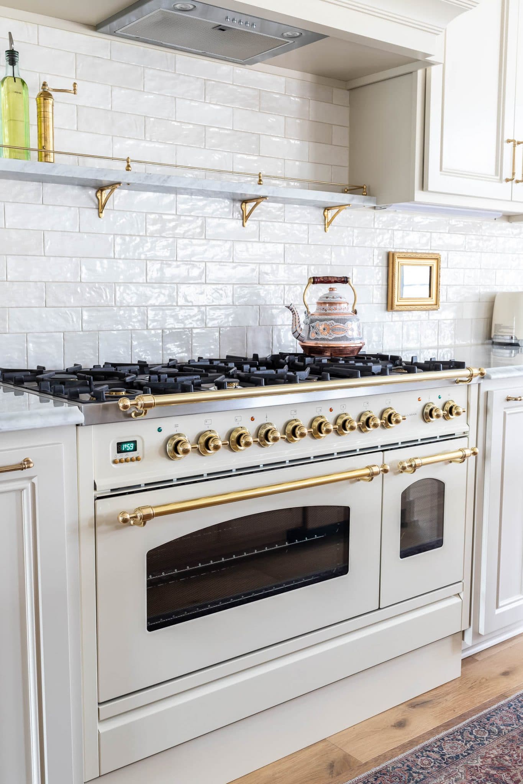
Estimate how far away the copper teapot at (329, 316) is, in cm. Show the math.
Endpoints: (325, 276), (325, 356)
Actual span ≈ 25.8 cm
Span in pixels = 356 − 276 = 80 px
Focal length ≈ 740 px
Depth = focal length × actual span ÷ span in pixels = 740 × 25.8 ÷ 80 = 238.7 cm
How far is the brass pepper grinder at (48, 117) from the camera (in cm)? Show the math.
Endpoints: (73, 82), (46, 162)
Actual span ≈ 22.9 cm
Span in pixels = √((73 − 46)² + (162 − 82)²) = 84 px
Depth = focal length × actual span ÷ span in pixels = 740 × 22.9 ÷ 84 = 201.7 cm
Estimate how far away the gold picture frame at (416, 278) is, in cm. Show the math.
Endpoints: (413, 252), (413, 311)
Actual span ≈ 23.9 cm
Span in pixels = 311 − 252 = 59 px
Depth = focal length × actual span ÷ span in pixels = 740 × 23.9 ÷ 59 = 299.8 cm
